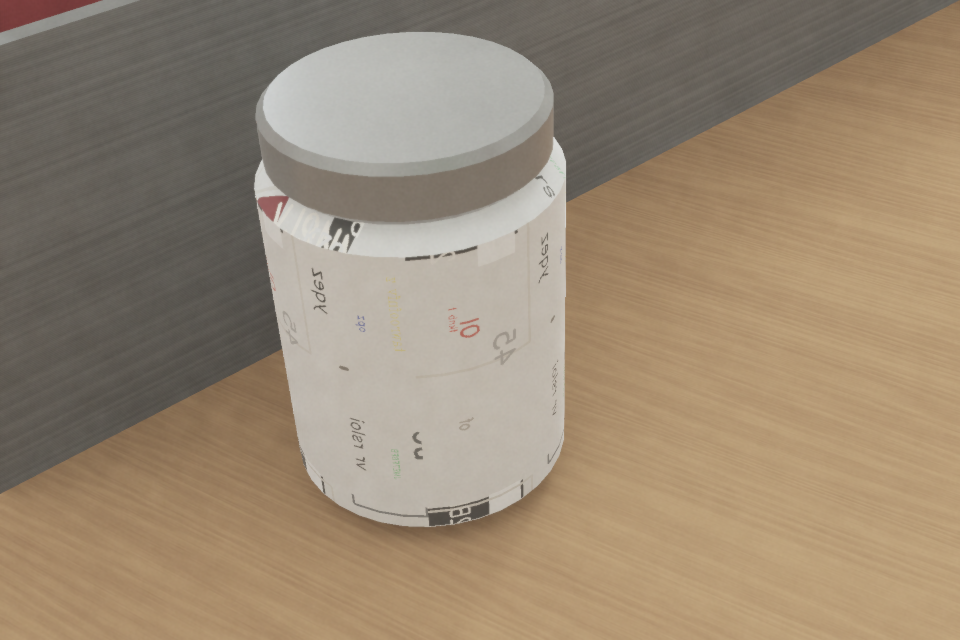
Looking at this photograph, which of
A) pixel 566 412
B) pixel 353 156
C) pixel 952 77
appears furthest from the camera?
pixel 952 77

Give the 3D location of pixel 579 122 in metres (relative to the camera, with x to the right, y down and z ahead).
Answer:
(0.035, -0.069, 0.422)

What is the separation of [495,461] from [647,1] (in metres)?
0.19

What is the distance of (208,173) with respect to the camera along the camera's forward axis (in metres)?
0.33

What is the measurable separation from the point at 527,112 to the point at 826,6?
274 mm

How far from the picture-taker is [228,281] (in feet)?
1.15

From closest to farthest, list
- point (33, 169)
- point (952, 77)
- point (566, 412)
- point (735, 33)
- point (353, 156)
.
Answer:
point (353, 156), point (33, 169), point (566, 412), point (735, 33), point (952, 77)

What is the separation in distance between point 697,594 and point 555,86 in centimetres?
18.4

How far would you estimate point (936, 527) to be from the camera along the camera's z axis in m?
0.31

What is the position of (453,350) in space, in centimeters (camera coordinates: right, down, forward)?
(-0.6, 0.7, 27.4)

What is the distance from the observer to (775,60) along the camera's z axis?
0.48 m

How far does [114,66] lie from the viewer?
0.30 metres

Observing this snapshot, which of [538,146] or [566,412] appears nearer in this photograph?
[538,146]

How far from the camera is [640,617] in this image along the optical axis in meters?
0.29

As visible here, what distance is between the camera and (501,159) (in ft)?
0.84

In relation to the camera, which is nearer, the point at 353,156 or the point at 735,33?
the point at 353,156

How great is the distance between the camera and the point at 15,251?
0.30 metres

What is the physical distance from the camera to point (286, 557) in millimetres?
310

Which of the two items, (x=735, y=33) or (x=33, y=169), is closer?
(x=33, y=169)

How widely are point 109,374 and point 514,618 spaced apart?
0.435ft

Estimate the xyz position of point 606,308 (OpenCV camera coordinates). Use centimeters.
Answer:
(4.0, -0.4, 38.7)

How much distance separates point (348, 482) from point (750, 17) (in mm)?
258

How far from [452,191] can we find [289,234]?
3.9 centimetres
